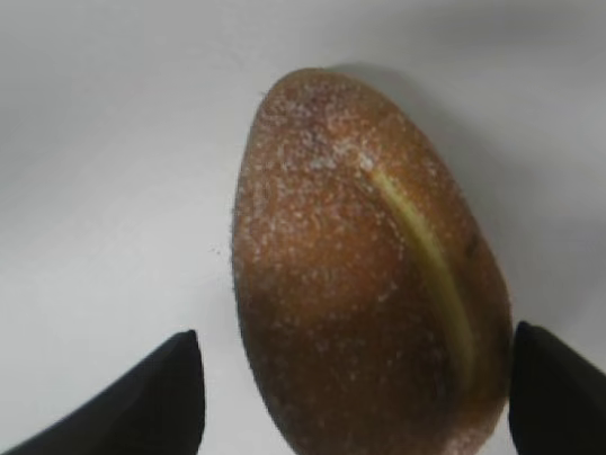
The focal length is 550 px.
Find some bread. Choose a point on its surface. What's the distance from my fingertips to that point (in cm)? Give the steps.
Where the fingertips would meet: at (357, 365), depth ≈ 12.1 cm
Bread: at (361, 304), depth ≈ 11.4 cm
Ahead = object depth − fingertip depth = 11.4 − 12.1 = -0.7 cm
Right of the fingertips ≈ 0.1 cm
Down from the fingertips ≈ -1.4 cm
Straight-line distance = √(ahead² + right² + down²) = √((-0.7)² + 0.1² + (-1.4)²) = 1.6 cm
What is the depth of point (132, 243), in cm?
16.7
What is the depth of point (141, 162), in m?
0.164
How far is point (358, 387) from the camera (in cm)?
11.6
